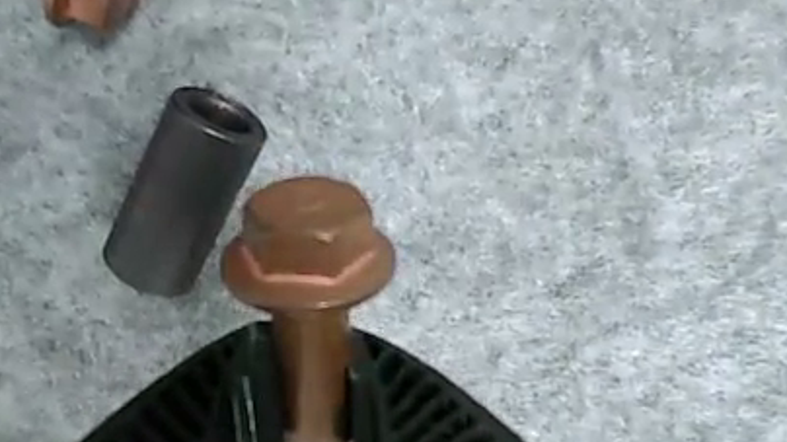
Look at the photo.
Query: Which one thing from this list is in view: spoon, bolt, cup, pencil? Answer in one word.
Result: Bolt
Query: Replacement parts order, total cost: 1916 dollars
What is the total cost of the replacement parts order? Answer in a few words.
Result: 1916 dollars
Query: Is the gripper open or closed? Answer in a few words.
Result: Closed around an object
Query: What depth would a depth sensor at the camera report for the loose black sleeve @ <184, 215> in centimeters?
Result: 16 cm
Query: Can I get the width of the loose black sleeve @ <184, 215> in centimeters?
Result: 2 cm
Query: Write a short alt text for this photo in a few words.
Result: Copper-coloured bolt beside a dark metal sleeve
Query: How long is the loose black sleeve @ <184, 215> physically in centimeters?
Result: 4 cm
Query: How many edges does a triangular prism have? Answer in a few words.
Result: Nine edges
